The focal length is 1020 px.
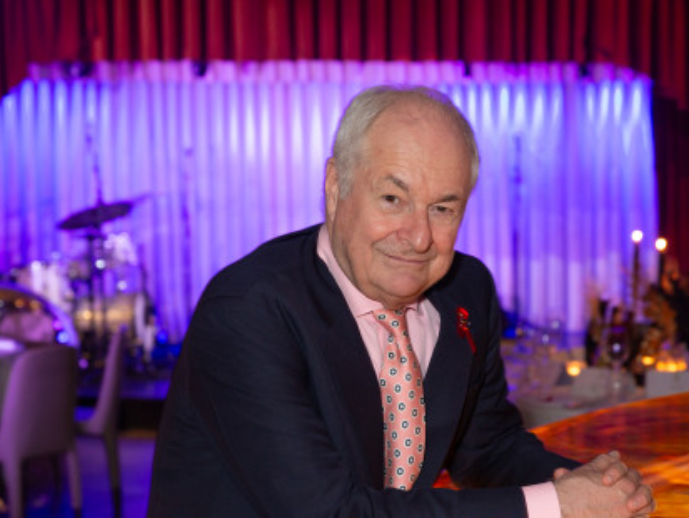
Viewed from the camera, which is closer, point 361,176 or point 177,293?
point 361,176

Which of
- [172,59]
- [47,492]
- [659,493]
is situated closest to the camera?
[659,493]

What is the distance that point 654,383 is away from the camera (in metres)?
3.52

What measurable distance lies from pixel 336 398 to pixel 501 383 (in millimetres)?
503

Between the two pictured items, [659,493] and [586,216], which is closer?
[659,493]

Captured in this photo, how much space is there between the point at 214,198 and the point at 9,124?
1.96 meters

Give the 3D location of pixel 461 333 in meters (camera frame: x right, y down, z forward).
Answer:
(0.21, 0.13, 1.80)

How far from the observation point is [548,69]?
30.4ft

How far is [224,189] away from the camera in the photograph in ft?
31.0

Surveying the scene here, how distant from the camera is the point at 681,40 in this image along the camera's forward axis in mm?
8835

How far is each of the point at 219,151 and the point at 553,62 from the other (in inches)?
124

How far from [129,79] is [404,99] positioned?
8.24 meters

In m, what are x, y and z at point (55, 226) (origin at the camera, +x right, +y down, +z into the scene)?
(-2.58, -0.29, 9.32)

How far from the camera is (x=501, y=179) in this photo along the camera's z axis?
9.29 meters

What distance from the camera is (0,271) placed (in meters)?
9.34

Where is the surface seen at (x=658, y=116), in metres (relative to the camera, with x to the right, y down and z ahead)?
(2.85, -1.30, 9.12)

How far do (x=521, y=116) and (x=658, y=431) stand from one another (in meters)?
7.58

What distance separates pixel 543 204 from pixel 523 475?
25.5ft

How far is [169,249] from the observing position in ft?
30.9

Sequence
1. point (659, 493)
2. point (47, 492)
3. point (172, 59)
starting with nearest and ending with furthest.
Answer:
point (659, 493) → point (47, 492) → point (172, 59)

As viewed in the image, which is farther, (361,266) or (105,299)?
(105,299)

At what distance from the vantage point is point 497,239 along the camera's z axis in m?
9.36

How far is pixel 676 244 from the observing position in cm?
911
